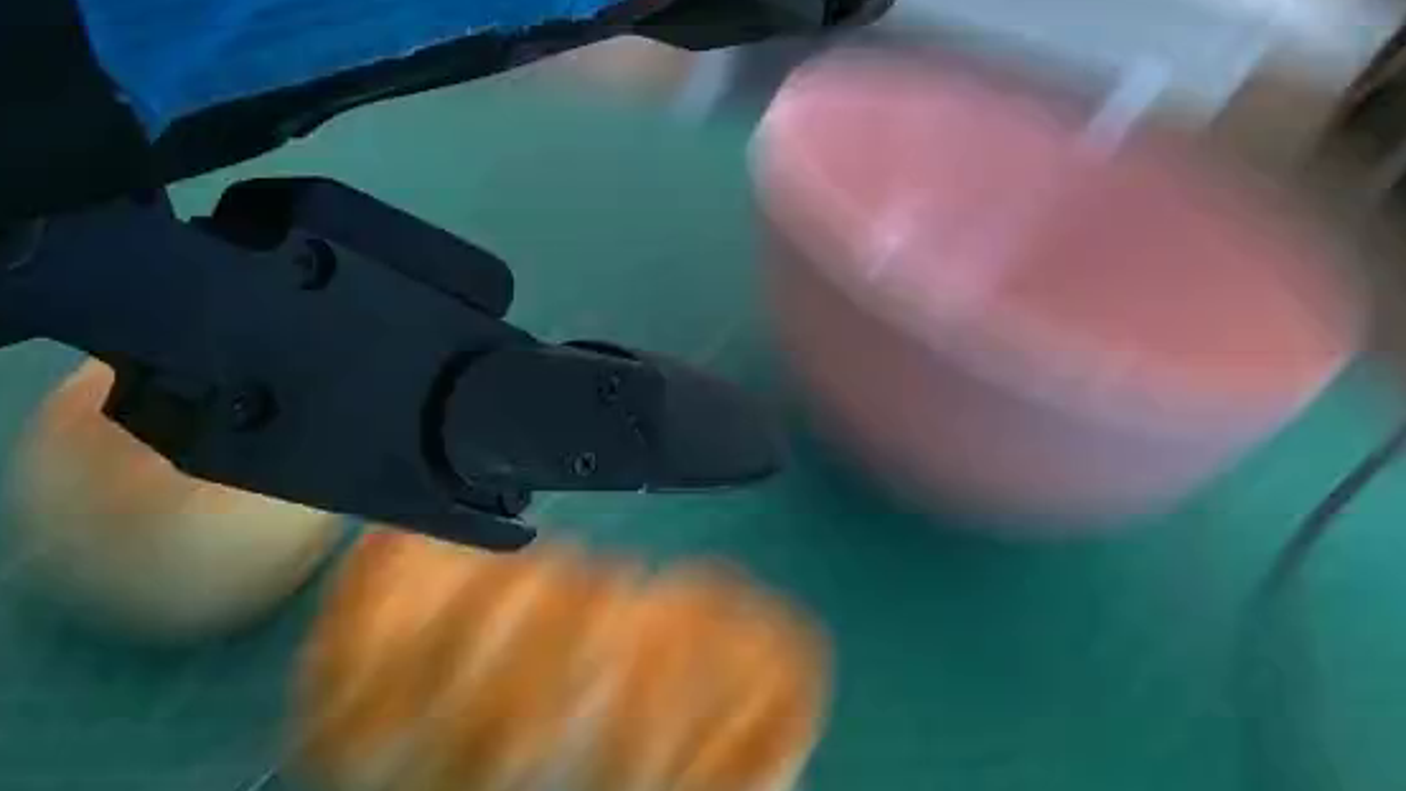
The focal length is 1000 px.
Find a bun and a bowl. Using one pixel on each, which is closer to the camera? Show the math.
Bun: pixel (128, 512), depth ≈ 21.2 cm
Bowl: pixel (1043, 309), depth ≈ 40.2 cm
Depths: 21.2 < 40.2
Closer to the camera: bun
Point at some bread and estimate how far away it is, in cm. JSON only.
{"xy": [560, 703], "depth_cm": 19.0}
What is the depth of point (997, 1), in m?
1.024
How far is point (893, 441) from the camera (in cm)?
29.2
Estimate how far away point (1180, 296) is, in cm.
36.8
